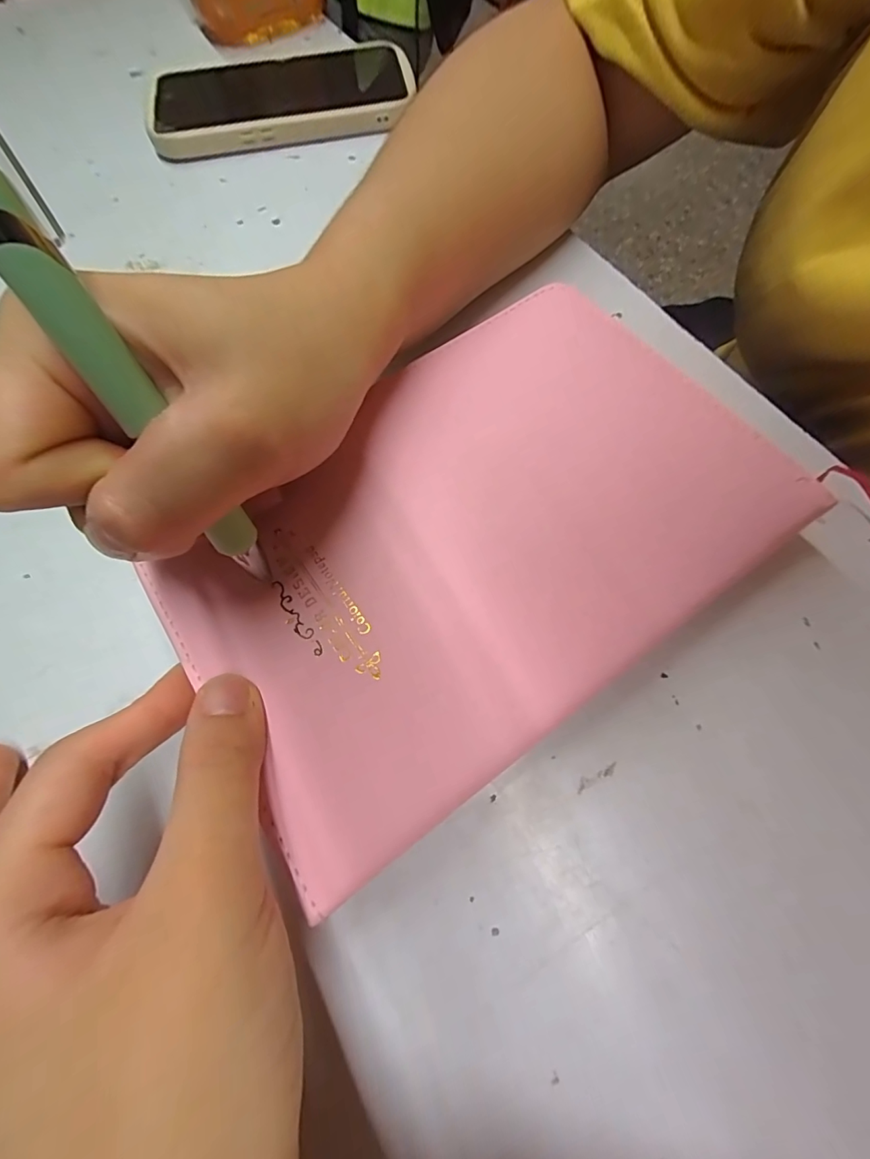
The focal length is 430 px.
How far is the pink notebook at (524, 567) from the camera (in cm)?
15.3
